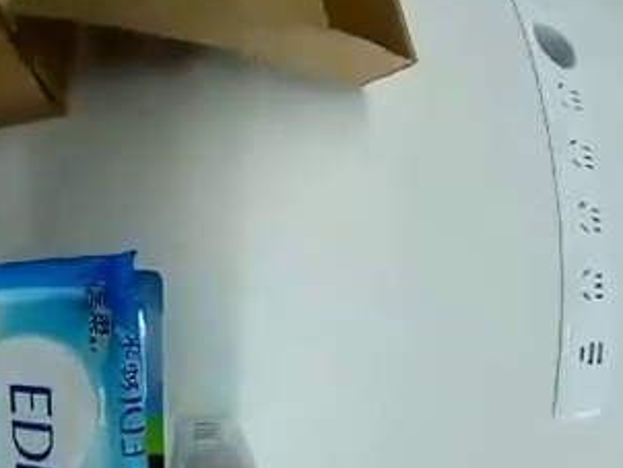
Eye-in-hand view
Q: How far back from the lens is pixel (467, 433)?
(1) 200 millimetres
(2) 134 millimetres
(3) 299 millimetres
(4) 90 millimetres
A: 1
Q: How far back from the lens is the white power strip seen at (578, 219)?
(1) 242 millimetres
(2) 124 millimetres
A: 1
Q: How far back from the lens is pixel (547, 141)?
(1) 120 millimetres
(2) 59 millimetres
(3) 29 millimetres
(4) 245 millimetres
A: 4
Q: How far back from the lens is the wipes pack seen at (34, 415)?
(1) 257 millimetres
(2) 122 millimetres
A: 2
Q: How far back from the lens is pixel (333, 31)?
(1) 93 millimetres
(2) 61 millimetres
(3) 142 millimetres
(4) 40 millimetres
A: 3
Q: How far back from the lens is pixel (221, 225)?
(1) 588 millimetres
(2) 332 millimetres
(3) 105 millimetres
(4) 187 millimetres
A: 4
